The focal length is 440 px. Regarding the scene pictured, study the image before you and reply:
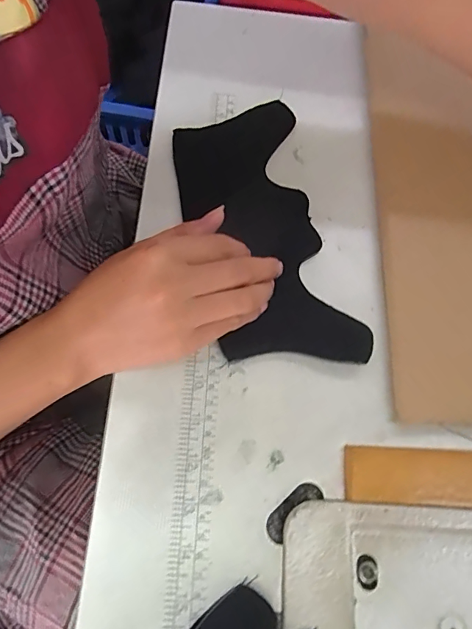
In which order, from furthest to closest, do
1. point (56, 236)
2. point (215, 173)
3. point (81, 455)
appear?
point (81, 455) → point (215, 173) → point (56, 236)

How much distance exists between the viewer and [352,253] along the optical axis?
0.330m

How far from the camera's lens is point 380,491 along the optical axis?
27.1 cm

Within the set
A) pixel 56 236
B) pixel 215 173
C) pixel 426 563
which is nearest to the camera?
pixel 426 563

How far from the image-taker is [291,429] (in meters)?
0.286

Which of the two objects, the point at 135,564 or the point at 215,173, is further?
the point at 215,173

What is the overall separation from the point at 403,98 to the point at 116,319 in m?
0.287

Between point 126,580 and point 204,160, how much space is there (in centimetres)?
29.7

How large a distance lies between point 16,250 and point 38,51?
111 millimetres

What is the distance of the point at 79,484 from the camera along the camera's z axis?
36.9 cm

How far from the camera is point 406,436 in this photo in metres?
0.288

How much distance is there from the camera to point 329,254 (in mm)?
331

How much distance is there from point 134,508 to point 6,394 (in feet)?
0.338

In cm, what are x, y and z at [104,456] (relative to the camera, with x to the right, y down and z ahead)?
(-8.1, 8.8, 27.2)

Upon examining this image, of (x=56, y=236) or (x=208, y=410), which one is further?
(x=56, y=236)

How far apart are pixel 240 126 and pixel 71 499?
1.112ft

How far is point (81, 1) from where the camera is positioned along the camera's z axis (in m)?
0.224

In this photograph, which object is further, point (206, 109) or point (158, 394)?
point (206, 109)

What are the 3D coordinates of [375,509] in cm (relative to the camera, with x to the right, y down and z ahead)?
(8.4, 11.8, 26.5)

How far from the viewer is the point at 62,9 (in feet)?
0.717

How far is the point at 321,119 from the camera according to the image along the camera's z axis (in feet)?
1.210

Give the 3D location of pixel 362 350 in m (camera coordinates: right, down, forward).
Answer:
(0.086, 0.024, 0.300)

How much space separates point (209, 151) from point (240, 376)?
185mm
